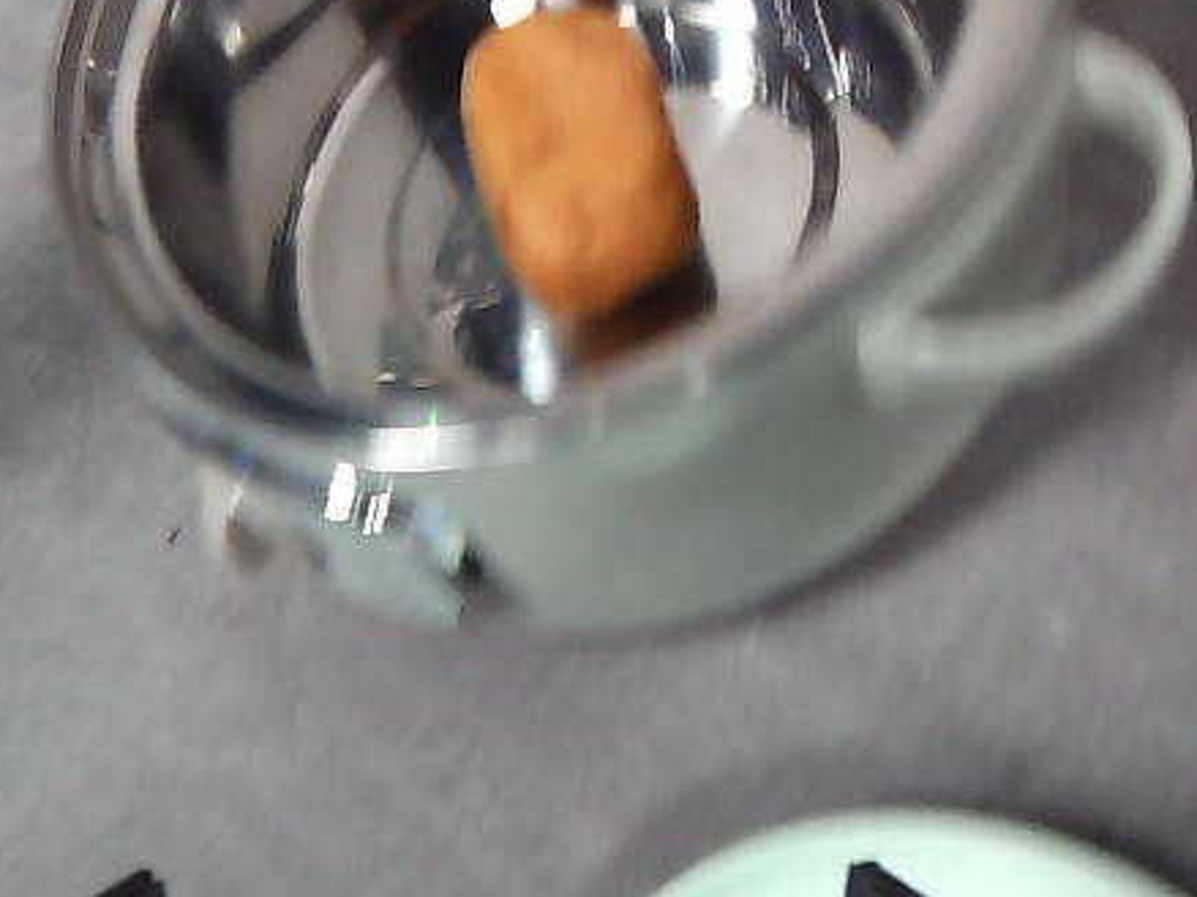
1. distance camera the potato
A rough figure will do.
300 mm
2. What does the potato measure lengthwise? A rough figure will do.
77 mm
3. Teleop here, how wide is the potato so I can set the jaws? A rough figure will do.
49 mm
